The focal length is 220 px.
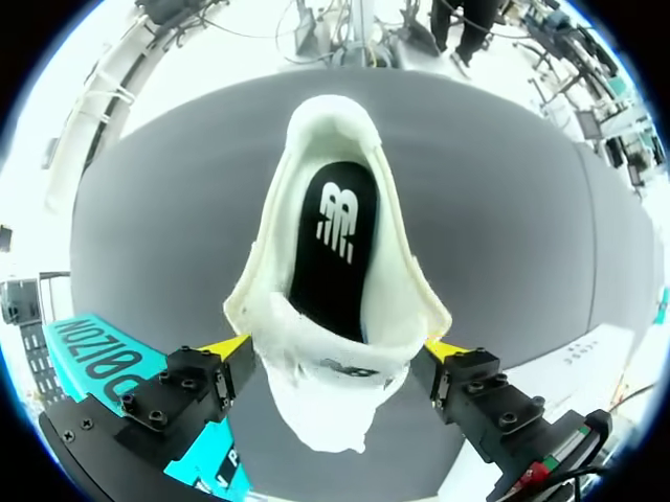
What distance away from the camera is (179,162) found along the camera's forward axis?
22.6 cm

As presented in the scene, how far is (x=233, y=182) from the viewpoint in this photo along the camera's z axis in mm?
217

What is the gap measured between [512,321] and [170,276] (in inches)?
16.54

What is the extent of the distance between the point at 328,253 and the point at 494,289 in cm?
18.5

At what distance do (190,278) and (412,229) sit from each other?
0.820ft

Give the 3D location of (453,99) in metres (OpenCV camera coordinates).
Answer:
(0.154, -0.201, 0.200)

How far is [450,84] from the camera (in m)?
0.201

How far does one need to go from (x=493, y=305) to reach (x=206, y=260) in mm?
321

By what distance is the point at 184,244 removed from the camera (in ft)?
0.723

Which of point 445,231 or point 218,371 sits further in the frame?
point 445,231

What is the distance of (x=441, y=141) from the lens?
20.1cm

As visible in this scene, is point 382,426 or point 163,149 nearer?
point 382,426

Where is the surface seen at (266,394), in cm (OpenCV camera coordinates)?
(-7.8, 15.9, 21.0)

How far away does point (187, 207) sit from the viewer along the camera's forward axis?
22.1cm

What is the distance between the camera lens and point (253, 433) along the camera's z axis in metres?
0.211

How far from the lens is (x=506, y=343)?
189 mm
